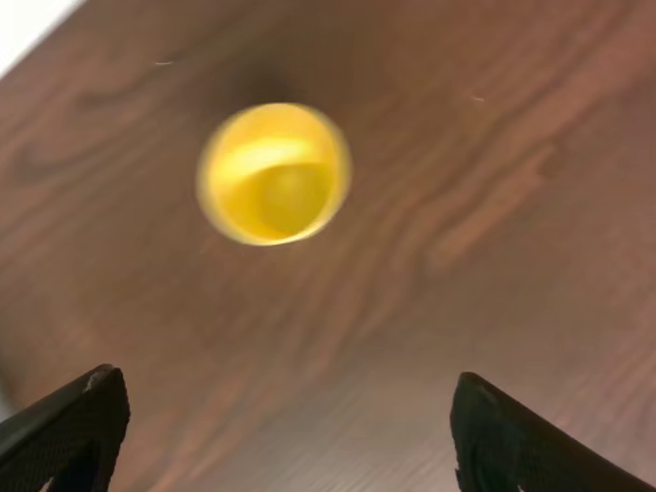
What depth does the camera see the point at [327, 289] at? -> 31.0 cm
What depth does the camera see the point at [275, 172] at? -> 29.8 cm
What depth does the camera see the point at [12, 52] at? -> 33.4 cm
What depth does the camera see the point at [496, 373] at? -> 29.9 cm
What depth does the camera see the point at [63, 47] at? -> 33.9 cm
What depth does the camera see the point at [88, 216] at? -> 32.5 cm
